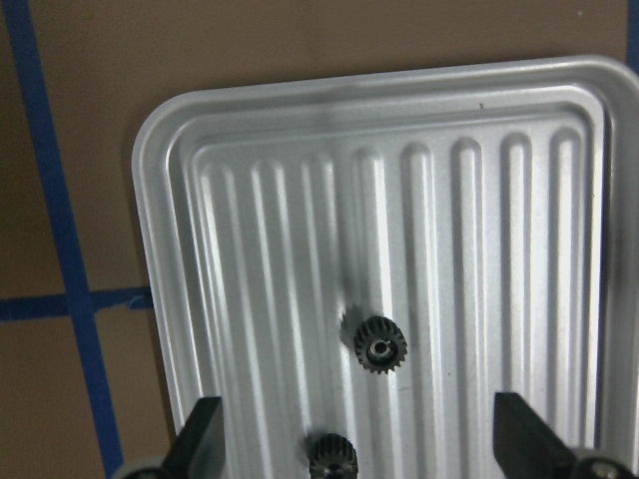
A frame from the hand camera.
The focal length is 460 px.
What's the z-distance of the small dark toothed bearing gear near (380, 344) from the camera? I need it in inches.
7.8 in
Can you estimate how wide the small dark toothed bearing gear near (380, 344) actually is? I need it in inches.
0.8 in
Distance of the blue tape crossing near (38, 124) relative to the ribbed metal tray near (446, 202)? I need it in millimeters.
168 mm
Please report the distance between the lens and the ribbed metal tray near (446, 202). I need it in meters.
0.193 m
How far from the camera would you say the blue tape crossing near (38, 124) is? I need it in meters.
0.184 m
